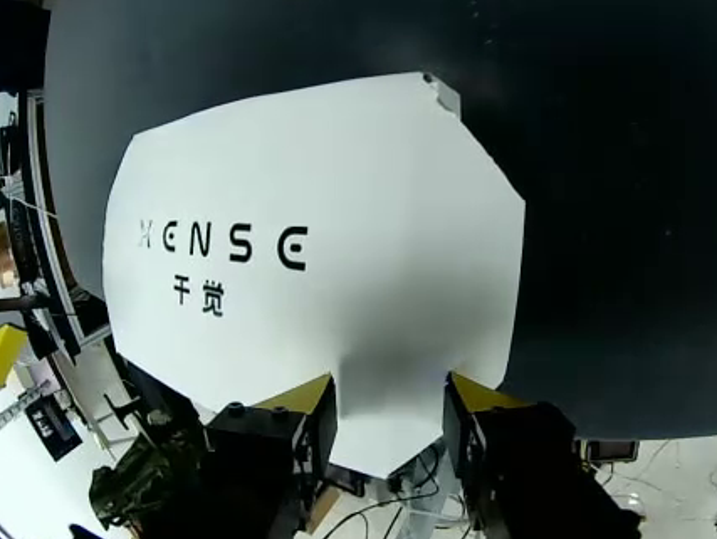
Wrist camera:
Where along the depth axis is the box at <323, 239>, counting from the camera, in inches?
5.2 inches
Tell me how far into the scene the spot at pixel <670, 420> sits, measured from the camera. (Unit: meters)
0.124 meters
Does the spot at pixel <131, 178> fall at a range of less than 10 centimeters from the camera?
no
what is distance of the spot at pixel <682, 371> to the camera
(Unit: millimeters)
115 millimeters
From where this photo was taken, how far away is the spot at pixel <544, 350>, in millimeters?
150 millimeters
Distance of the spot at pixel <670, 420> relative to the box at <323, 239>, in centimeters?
20.7 centimeters
